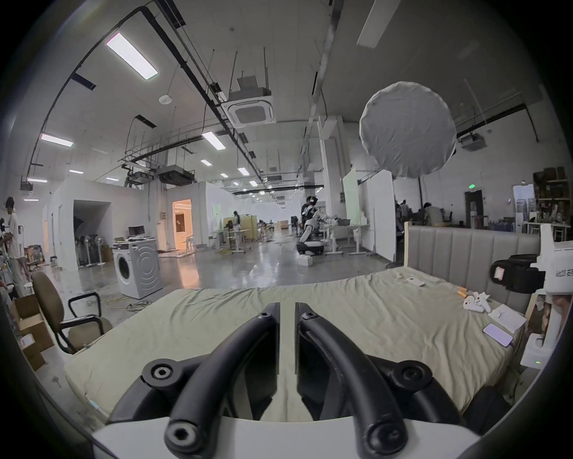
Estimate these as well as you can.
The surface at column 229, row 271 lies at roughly 354.3 cm from the camera.
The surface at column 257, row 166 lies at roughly 833.5 cm from the camera.
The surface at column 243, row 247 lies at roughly 620.9 cm from the camera.
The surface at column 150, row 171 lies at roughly 565.4 cm from the camera.
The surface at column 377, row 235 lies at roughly 340.0 cm from the camera.
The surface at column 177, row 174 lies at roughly 577.1 cm from the camera.
